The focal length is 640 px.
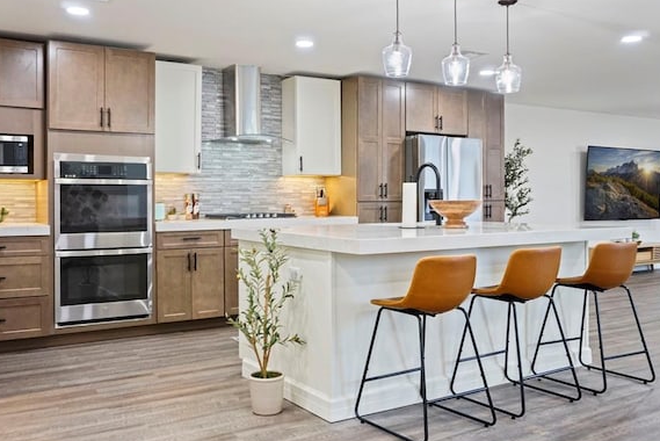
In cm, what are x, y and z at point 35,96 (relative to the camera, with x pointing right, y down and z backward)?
(-239, -100, -512)

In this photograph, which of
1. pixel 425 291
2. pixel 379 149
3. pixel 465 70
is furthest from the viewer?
pixel 379 149

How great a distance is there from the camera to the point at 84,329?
204 inches

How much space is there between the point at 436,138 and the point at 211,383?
399 cm

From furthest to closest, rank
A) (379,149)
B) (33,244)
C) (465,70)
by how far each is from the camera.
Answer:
(379,149) > (33,244) > (465,70)

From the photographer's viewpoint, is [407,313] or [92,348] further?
[92,348]

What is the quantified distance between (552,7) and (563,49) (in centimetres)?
136

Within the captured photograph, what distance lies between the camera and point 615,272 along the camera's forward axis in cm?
385

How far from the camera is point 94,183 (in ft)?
17.1

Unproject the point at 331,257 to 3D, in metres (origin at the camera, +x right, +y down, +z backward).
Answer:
(0.01, 0.19, -3.25)

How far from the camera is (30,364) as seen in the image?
14.9ft

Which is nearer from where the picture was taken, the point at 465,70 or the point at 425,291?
the point at 425,291

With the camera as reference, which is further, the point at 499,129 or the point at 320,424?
the point at 499,129

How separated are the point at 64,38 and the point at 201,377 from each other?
3.01 meters

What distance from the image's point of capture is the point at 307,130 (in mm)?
6644

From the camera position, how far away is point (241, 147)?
6.61 m

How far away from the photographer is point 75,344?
17.1 feet

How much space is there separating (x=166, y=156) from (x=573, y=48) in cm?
381

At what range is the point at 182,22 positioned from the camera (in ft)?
15.6

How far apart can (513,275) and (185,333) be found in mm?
3250

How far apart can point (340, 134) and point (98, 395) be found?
3.93 metres

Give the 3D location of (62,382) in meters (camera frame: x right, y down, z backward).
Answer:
(-1.73, 1.04, -4.08)

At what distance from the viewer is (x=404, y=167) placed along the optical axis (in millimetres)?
6989
